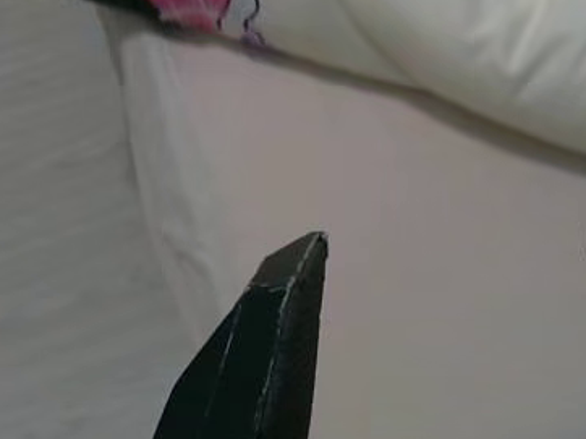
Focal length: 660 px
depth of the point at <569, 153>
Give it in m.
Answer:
0.348m
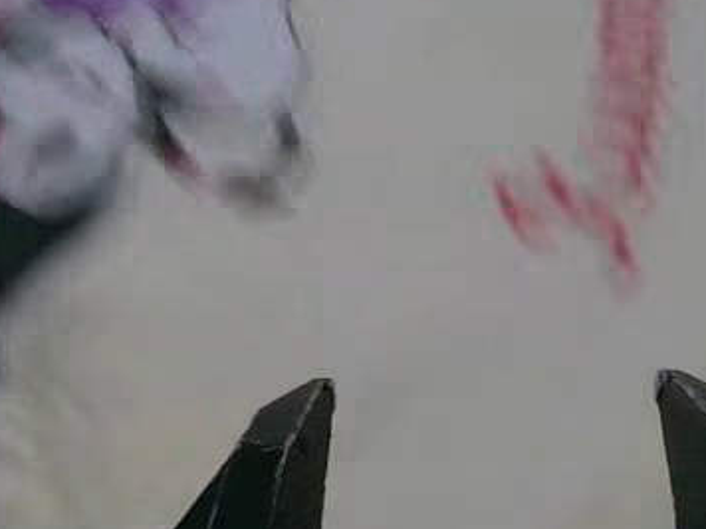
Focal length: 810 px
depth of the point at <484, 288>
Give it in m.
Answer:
0.245m
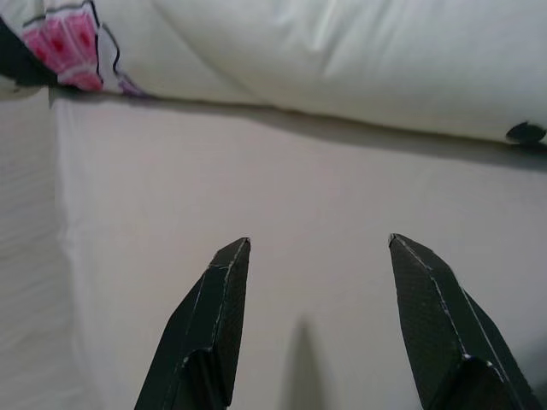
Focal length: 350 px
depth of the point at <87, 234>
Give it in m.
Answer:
0.213m
